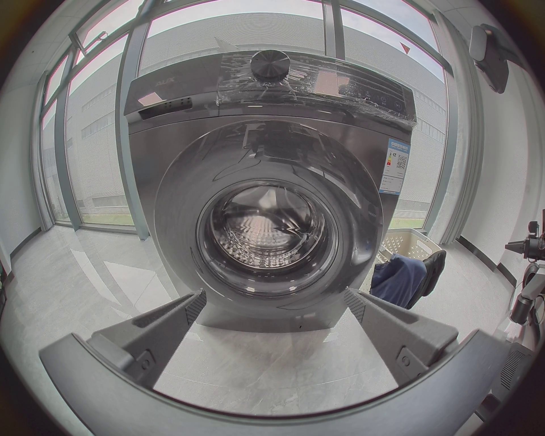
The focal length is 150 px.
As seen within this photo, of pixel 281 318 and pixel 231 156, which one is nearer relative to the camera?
pixel 231 156

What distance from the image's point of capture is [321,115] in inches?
7.79

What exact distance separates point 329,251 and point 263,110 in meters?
0.306

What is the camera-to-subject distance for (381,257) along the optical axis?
1.682 feet

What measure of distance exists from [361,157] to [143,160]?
0.418 meters

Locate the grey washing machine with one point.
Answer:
[267,186]

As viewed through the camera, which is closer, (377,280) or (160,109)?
(160,109)

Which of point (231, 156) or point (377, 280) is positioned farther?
point (377, 280)

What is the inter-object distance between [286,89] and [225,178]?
6.71 inches

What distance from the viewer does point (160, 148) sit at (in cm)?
21.8

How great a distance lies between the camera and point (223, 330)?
510mm

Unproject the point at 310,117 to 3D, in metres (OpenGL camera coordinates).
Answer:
(0.060, 0.158, -0.200)

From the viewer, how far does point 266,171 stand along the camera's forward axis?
0.227 m

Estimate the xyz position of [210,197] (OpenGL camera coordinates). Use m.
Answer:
(-0.111, 0.037, -0.256)

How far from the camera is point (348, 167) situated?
20.7 centimetres

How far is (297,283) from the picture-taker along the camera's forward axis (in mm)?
371

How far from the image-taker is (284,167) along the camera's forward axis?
220mm

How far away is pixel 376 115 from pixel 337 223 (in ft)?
0.697
